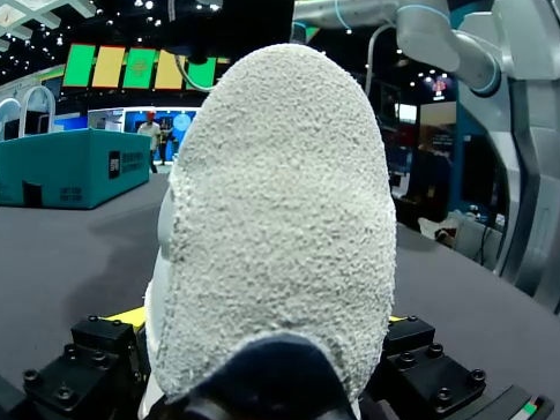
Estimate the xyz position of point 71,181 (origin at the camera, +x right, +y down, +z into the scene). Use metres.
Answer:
(-0.356, -0.054, 0.304)

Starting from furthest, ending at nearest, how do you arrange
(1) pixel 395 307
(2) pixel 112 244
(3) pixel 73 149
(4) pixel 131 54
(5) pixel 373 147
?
(4) pixel 131 54
(3) pixel 73 149
(2) pixel 112 244
(1) pixel 395 307
(5) pixel 373 147

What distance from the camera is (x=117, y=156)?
0.417 m

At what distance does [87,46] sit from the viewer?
343.6cm

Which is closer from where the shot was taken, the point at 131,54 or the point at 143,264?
the point at 143,264

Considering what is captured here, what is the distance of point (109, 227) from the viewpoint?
0.875ft

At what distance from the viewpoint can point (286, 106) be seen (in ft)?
0.193

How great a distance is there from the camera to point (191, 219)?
0.054 meters

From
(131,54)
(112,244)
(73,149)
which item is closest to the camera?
(112,244)

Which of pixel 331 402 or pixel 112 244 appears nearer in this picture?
pixel 331 402

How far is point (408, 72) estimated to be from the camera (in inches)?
158.87

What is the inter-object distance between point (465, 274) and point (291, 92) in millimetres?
337

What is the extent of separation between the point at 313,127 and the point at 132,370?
93 mm

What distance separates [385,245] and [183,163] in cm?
5.6

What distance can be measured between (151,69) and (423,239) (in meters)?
6.154

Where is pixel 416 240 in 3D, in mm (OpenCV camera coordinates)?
(242, 51, 382)

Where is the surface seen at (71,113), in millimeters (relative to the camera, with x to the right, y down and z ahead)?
(-4777, -2337, 3783)

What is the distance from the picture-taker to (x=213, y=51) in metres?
0.180

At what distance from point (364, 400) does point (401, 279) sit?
172 millimetres

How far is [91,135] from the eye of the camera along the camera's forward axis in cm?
30.3

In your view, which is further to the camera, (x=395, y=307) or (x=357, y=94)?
(x=395, y=307)

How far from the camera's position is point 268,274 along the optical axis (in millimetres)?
51

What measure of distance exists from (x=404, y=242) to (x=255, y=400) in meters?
0.381
